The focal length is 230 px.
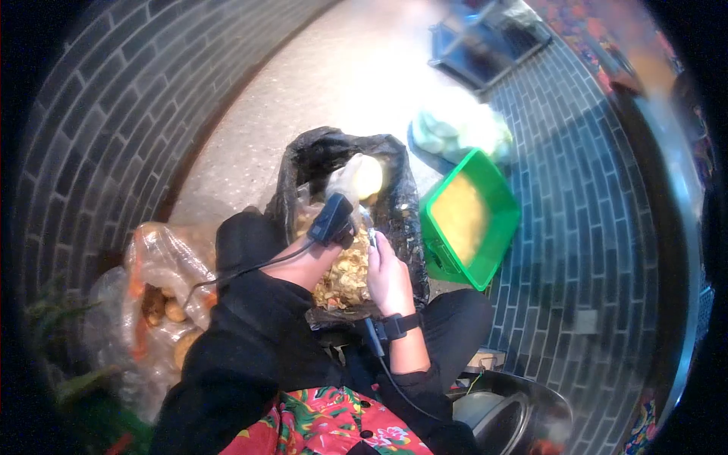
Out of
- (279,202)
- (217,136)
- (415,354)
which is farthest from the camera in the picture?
(217,136)

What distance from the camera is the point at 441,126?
92.1 centimetres

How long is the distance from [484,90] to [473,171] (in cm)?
88.4

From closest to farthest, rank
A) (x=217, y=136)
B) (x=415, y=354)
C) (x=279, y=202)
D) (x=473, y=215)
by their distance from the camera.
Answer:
(x=415, y=354) → (x=279, y=202) → (x=217, y=136) → (x=473, y=215)

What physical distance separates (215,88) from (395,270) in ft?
2.848

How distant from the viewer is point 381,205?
82.0cm

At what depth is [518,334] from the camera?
2.395 feet

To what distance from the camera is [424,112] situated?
41.07 inches

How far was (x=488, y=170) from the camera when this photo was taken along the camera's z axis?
913mm

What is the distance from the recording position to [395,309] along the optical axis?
307mm

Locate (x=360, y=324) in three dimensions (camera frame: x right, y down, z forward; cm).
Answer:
(-1.0, 13.8, 32.2)

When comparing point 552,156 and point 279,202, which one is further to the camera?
point 552,156

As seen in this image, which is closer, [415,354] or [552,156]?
[415,354]

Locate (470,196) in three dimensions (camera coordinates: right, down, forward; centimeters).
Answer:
(47.6, -15.8, 99.3)

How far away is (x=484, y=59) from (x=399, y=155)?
1468 mm

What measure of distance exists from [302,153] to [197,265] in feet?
1.243

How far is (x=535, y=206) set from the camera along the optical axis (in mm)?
880

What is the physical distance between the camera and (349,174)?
37.2 cm

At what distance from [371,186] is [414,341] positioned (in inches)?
10.29

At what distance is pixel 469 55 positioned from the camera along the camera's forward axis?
4.159 feet

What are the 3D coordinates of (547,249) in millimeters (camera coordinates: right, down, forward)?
(765, 80, 766)

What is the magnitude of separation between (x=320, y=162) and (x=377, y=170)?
0.253 m

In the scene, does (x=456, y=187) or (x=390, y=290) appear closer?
(x=390, y=290)
